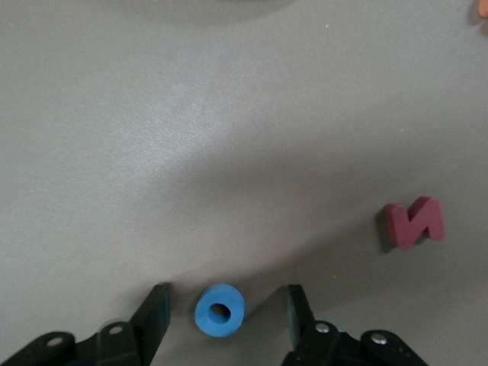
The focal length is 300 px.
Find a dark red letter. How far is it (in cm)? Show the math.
Position in the image: (413, 223)
Opposite edges: (386, 229), (442, 216)
Size in the image = √((442 − 386)² + (229 − 216)²) = 57 px
Actual size ≈ 2.7 cm
Depth = focal length × actual size / size in the image = 300 × 2.7 / 57 = 14.2 cm
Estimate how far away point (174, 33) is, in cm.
14.1
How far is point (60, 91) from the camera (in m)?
0.143
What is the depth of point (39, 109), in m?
0.144
